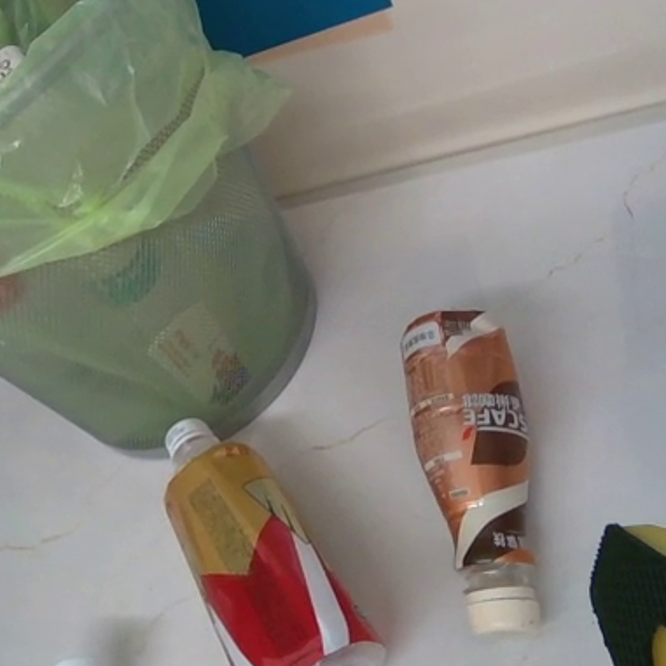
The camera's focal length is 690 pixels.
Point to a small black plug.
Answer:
This image doesn't seem to have a small black plug in it.
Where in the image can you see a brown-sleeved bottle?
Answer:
(472, 443)
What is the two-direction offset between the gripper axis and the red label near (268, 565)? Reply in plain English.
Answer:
0.6 cm to the right and 18.9 cm down in the gripper's own frame.
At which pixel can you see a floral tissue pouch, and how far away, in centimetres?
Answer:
I can't answer that: there isn't a floral tissue pouch in the photo.
